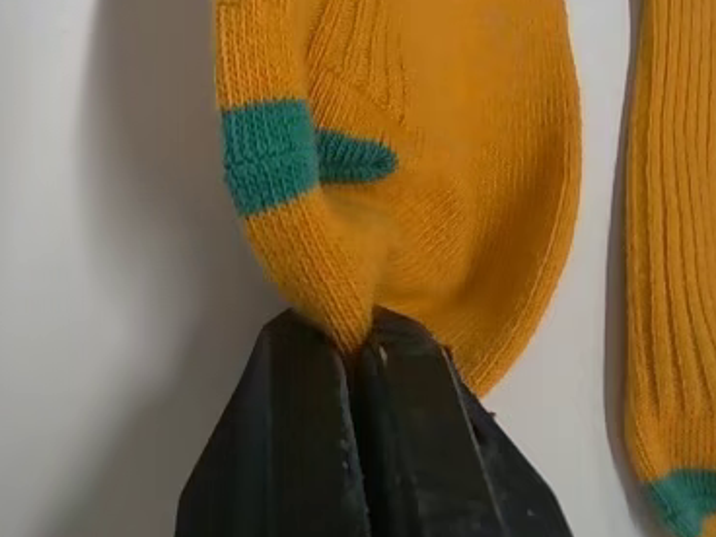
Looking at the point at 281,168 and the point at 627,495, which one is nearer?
the point at 281,168

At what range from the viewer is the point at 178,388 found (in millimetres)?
92

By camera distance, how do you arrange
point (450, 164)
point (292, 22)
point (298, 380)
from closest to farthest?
point (298, 380)
point (292, 22)
point (450, 164)

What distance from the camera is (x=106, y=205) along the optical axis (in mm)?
93

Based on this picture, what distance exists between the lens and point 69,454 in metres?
0.085

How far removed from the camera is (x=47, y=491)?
8.2cm

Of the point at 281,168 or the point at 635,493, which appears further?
the point at 635,493

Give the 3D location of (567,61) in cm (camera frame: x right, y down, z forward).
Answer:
(3.6, -3.6, 13.8)

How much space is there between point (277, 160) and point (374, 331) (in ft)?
0.069

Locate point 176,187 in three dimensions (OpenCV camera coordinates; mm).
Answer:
(-24, -10, 97)

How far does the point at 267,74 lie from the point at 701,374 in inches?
3.61

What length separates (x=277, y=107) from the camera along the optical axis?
0.276 feet

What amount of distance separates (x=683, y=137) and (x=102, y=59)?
0.363ft

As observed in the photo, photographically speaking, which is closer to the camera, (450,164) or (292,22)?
(292,22)

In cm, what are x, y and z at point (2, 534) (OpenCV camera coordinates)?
(-3.8, 2.9, 7.9)

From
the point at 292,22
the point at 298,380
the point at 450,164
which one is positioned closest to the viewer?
the point at 298,380

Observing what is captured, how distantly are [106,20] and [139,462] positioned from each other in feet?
0.189

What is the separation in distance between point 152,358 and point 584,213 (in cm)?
8.1

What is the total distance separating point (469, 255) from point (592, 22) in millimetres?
68

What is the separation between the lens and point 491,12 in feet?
0.432

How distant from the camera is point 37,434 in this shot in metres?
0.083

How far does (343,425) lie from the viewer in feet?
0.225

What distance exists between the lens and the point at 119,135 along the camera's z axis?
0.096m
